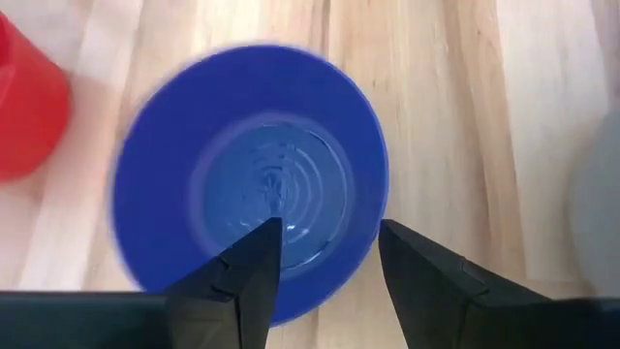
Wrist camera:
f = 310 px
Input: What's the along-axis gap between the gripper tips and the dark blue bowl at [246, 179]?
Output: 2.3 in
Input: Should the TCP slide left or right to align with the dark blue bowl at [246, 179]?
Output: left
